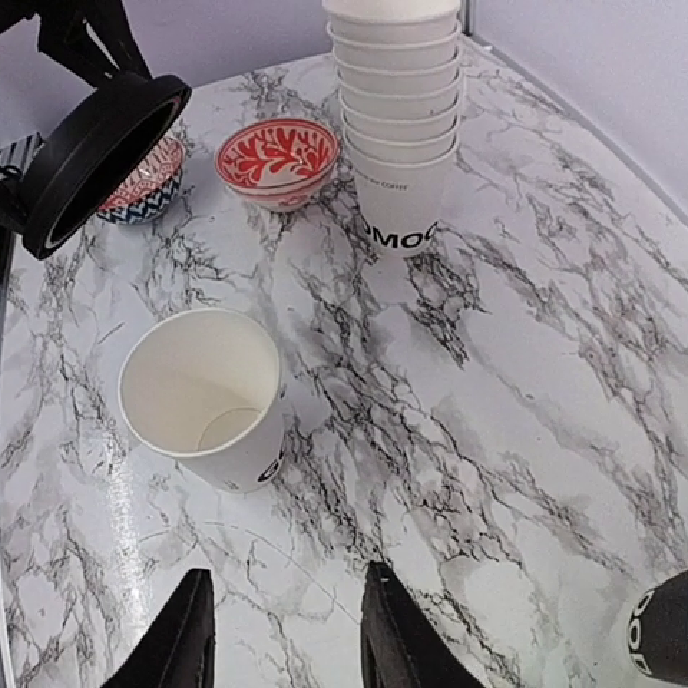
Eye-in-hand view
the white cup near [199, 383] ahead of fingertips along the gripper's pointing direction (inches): 8.3
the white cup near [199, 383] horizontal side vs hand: left
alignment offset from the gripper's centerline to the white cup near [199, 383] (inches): left 2.1; down 3.0
